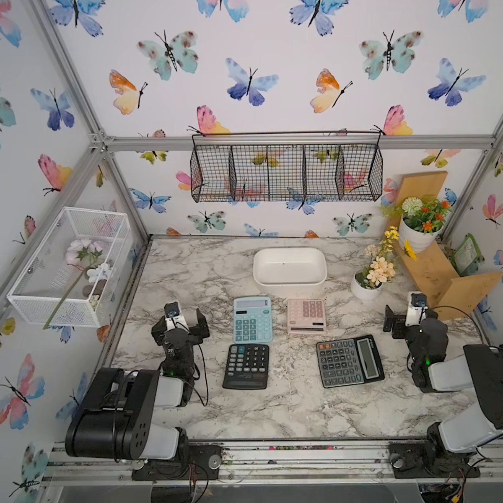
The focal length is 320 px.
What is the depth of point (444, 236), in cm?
124.9
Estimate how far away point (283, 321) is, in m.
1.000
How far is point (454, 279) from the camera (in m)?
0.832
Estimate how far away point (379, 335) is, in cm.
97.4
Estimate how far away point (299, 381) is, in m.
0.881
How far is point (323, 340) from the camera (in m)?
0.962
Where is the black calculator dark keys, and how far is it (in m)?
(245, 366), 0.881 m
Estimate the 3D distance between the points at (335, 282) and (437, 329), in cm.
42.0
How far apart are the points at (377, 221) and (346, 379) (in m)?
0.604
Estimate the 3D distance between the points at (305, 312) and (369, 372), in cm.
25.8
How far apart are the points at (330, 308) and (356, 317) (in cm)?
8.9
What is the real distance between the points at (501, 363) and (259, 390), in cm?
56.2
